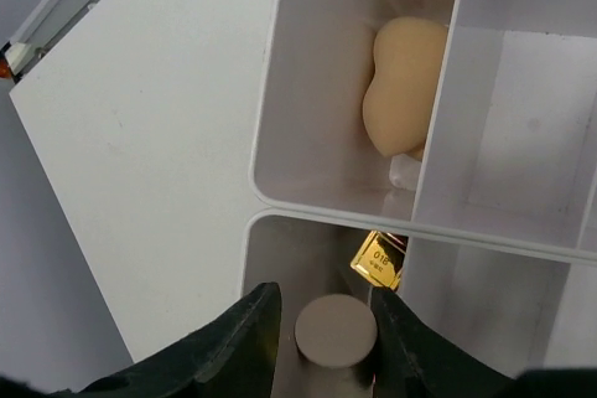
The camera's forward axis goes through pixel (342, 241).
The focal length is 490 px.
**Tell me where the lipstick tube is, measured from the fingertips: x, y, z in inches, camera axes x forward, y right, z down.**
-1.1, 0.1, 0.3

